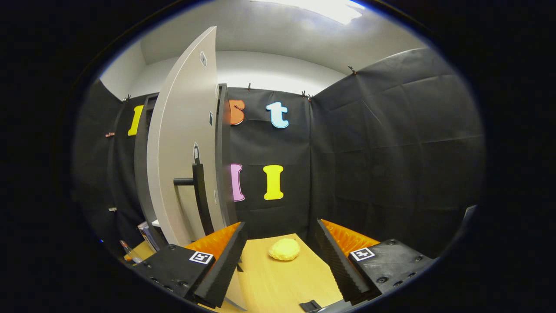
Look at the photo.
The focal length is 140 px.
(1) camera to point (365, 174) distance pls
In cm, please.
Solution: Around 76.6 centimeters.
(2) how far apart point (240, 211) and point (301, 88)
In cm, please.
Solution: Around 166.8 centimeters.
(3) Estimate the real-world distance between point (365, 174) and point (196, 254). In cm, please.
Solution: Around 93.0 centimeters.
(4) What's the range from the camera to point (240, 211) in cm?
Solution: Around 110.7 centimeters.
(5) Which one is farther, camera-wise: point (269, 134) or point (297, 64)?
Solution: Point (297, 64).
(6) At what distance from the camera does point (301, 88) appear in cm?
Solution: Around 149.7 centimeters.
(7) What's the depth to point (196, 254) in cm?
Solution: Around 6.2 centimeters.
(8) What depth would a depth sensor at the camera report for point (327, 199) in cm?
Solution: Around 107.5 centimeters.
